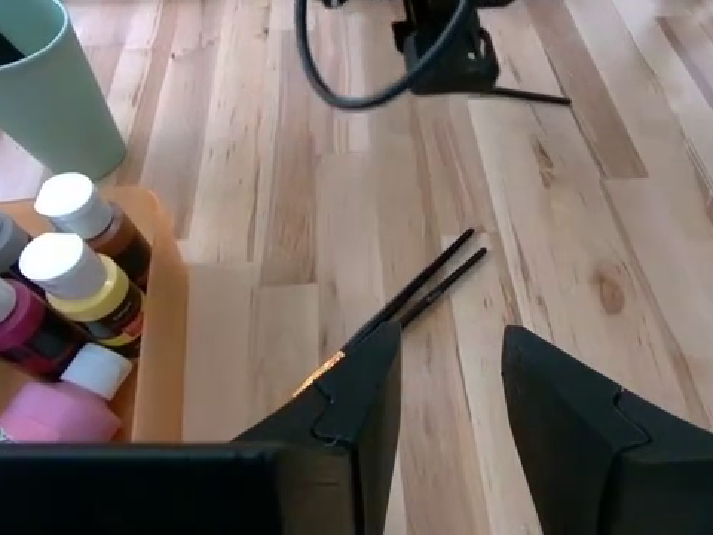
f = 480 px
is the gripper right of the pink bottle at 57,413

yes

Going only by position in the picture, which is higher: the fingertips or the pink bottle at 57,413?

the fingertips

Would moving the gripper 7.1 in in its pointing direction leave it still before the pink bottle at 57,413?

no

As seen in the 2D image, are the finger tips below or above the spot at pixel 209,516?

above

